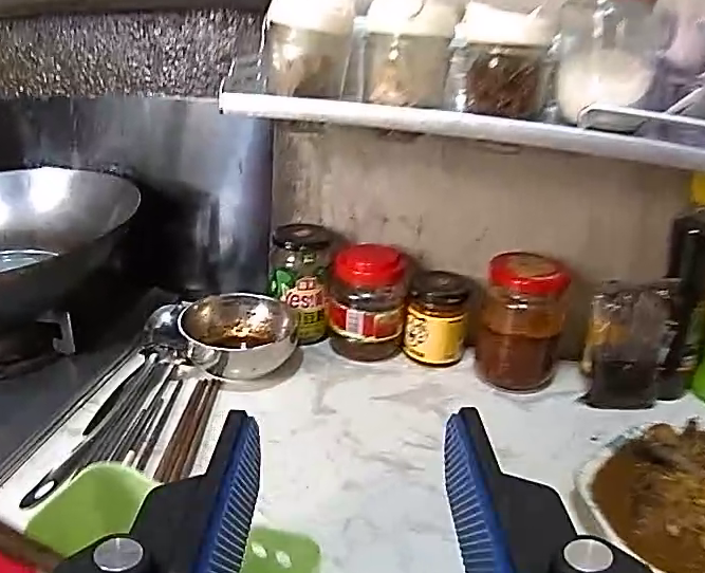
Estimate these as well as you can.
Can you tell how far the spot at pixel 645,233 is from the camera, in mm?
About 666 mm.

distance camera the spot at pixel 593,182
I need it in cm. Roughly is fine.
About 66 cm.

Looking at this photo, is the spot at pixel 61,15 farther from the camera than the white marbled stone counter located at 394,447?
Yes.

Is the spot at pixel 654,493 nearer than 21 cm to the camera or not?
No.

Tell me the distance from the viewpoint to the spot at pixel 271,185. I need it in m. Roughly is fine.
About 0.75 m.

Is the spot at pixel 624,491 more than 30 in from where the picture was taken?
No.

